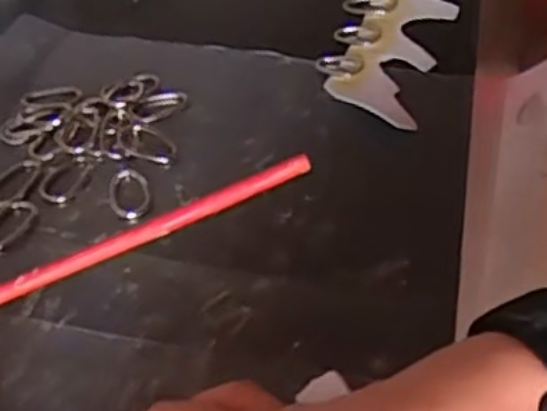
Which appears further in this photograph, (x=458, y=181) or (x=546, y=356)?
(x=458, y=181)

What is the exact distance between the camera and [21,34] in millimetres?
530

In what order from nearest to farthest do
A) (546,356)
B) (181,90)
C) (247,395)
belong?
(546,356) < (247,395) < (181,90)

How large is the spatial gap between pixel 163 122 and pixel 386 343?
191 millimetres

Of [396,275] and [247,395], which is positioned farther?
[396,275]

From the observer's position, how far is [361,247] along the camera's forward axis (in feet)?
1.31

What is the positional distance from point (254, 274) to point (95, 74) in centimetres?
18.1

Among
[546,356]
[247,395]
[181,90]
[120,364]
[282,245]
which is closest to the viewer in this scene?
[546,356]

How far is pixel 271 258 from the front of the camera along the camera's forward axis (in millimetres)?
399

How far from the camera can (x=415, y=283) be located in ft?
1.26

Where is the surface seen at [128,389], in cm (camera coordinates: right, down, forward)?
(-5.9, 7.5, 35.6)

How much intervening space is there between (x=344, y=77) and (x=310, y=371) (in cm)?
19.6

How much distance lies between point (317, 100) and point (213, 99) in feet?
0.20

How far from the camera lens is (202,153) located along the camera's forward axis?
0.46 metres

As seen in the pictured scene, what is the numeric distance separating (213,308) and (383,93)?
0.551ft

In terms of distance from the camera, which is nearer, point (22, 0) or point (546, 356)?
point (546, 356)

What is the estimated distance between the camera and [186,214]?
28.4 cm

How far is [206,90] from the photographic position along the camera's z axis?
488mm

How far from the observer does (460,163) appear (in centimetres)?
43.7

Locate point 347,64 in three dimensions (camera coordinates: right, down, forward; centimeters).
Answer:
(4.3, -8.2, 49.2)

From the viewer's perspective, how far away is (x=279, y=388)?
34.9cm

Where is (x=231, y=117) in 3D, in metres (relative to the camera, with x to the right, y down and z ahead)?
(-0.023, -0.049, 0.471)

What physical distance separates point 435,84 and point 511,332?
0.807ft
